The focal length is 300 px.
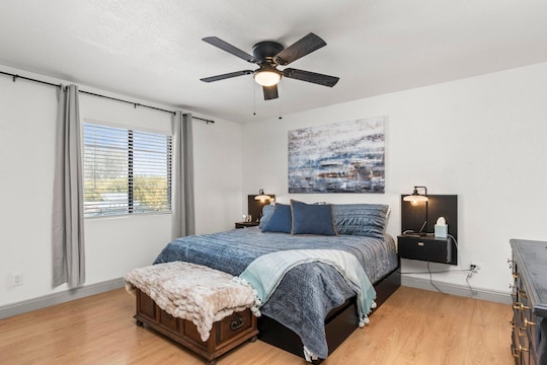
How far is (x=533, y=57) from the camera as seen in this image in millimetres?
2894

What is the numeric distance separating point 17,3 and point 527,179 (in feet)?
14.9

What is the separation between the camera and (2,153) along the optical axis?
2.98m

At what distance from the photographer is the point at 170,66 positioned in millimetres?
3034

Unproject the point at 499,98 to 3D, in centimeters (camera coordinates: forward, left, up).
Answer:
(323, -238, 87)

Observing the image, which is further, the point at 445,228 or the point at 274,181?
the point at 274,181

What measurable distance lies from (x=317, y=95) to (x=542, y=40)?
7.18 ft

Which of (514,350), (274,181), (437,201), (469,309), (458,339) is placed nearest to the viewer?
(514,350)

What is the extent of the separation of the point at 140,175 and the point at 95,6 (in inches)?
94.7

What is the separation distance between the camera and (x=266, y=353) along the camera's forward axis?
224cm

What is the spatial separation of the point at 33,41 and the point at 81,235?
1988mm

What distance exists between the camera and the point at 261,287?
2357 millimetres

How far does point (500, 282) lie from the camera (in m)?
3.20

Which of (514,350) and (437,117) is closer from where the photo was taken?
(514,350)

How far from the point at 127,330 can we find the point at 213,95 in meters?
2.81

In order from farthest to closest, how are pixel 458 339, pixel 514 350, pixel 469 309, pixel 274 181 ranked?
1. pixel 274 181
2. pixel 469 309
3. pixel 458 339
4. pixel 514 350

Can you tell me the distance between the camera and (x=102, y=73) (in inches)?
127

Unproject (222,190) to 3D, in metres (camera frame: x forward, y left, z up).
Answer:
(5.25, 0.89, -0.14)

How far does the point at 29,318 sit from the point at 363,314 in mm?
3164

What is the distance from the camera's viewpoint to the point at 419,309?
3.02 m

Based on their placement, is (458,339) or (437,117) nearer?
(458,339)

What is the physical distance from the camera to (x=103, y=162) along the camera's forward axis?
375 centimetres

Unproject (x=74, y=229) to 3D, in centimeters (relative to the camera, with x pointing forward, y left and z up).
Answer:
(331, 219, -52)
